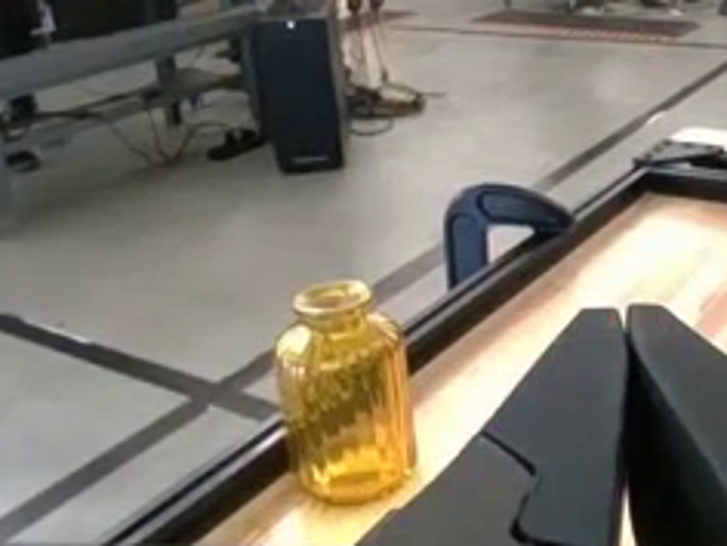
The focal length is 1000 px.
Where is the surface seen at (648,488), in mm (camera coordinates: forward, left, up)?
(87, -25, -19)

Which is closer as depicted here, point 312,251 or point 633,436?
point 633,436

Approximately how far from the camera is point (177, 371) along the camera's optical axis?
248.1 centimetres

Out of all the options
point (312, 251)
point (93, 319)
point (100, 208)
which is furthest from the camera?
point (100, 208)

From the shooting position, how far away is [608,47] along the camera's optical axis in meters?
4.991

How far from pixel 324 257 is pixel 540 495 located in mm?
2963

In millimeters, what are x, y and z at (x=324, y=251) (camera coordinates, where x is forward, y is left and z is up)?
(3075, 105, 69)

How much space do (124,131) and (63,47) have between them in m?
0.888

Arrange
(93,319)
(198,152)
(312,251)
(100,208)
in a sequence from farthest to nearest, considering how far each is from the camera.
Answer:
(198,152), (100,208), (312,251), (93,319)

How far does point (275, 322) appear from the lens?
2668 millimetres

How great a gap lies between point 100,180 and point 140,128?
2.106 ft

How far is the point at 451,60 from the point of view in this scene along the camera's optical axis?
515.3cm

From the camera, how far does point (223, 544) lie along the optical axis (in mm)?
476

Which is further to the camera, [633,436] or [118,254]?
[118,254]

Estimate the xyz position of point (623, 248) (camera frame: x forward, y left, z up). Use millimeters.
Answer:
(718, -191, 18)

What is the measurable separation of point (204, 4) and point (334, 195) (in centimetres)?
127.3

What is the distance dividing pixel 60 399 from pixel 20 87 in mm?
1475

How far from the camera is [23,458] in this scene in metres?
2.231

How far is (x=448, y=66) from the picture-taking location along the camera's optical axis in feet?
16.433

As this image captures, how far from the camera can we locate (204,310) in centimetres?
277.8

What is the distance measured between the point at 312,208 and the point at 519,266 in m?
2.774

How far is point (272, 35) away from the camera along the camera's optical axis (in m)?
3.663
